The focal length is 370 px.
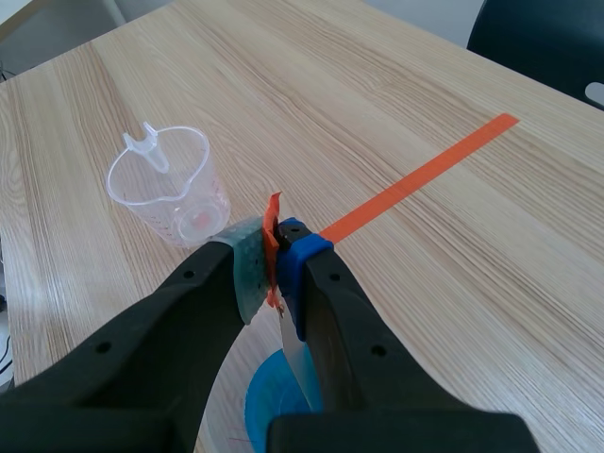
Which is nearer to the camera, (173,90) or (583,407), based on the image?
(583,407)

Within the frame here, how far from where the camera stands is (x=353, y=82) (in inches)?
19.01

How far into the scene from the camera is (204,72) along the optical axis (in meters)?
0.57

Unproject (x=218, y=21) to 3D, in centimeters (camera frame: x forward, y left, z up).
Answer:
(66.2, 16.2, 36.8)

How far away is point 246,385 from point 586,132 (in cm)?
40.2

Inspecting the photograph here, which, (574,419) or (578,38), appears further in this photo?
(578,38)

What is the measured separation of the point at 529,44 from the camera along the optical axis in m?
0.54

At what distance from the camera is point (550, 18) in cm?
50.6

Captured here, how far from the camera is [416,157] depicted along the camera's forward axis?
389 mm

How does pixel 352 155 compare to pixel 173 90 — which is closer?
pixel 352 155

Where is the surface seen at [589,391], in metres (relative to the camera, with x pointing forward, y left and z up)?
(0.243, -0.188, -0.111)

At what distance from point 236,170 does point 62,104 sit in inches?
14.99

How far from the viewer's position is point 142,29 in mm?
702

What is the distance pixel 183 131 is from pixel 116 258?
0.15 meters

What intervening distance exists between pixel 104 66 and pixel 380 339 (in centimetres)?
74.6

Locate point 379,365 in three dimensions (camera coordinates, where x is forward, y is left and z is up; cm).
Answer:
(6.2, -1.2, -2.4)

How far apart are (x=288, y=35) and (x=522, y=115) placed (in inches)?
14.66

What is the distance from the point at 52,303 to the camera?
36.6 centimetres

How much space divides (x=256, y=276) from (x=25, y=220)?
46.3cm

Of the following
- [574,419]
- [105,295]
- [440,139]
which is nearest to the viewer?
[574,419]

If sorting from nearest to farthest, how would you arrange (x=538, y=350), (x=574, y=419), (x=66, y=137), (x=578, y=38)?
(x=574, y=419) < (x=538, y=350) < (x=578, y=38) < (x=66, y=137)

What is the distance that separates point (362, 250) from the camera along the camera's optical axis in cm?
33.7

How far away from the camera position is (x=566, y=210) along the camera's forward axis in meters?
0.32
